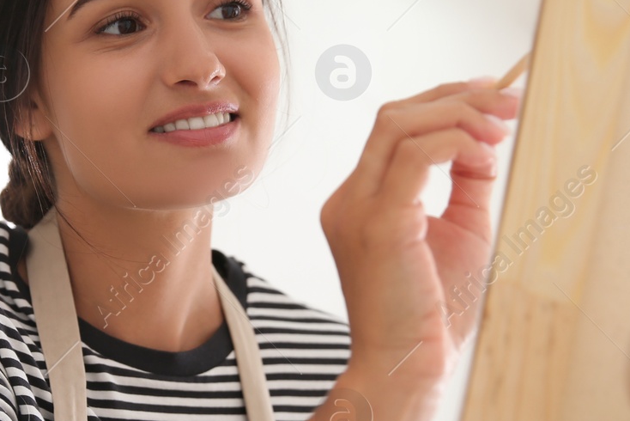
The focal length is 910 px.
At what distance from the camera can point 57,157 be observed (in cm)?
57

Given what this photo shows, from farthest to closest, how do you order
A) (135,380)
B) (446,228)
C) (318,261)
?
(318,261), (135,380), (446,228)

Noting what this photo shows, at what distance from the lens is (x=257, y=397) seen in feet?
1.92

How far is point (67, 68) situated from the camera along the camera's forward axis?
0.51 meters

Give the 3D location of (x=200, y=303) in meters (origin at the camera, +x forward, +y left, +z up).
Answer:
(0.61, 0.08, -0.06)

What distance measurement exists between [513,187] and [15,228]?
1.02ft

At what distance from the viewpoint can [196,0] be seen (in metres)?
0.53

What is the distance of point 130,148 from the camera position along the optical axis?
50 cm

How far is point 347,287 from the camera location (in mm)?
391

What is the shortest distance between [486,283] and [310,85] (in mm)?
642

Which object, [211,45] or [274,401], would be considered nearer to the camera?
[211,45]

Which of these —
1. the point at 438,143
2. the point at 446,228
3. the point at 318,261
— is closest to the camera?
the point at 438,143

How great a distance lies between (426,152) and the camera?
1.21 feet

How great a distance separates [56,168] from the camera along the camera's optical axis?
1.89 feet

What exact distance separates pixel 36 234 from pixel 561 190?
31 centimetres

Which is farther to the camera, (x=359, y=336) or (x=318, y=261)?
(x=318, y=261)

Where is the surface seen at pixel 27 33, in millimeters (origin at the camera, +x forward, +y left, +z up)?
(531, 171, 106)

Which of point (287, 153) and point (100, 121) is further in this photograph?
point (287, 153)

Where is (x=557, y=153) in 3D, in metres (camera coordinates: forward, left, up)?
(0.40, -0.10, 0.02)

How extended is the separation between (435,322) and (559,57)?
0.40 feet

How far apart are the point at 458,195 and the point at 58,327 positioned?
0.74ft

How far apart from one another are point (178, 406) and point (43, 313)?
0.11 metres

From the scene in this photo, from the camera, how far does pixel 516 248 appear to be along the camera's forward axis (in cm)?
39
